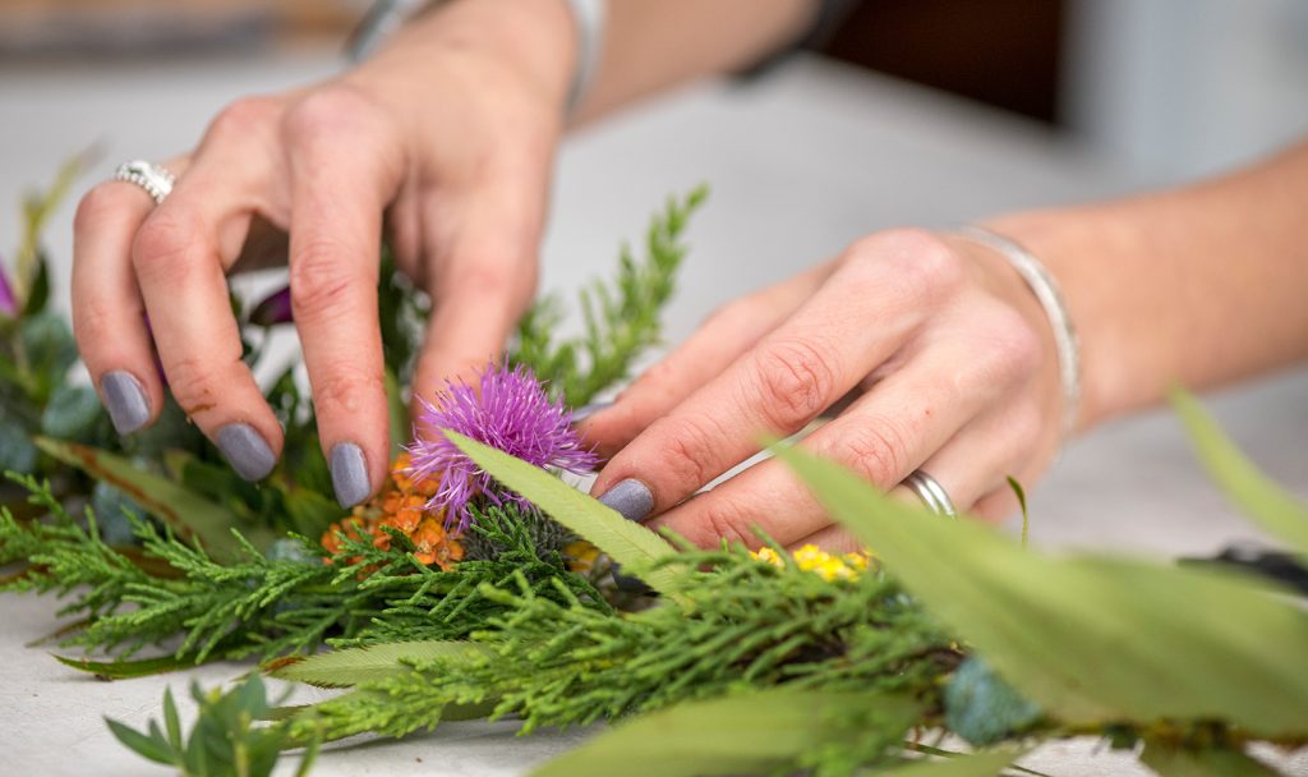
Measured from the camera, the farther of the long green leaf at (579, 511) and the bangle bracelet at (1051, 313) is the bangle bracelet.
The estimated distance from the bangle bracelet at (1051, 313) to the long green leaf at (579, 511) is 214 mm.
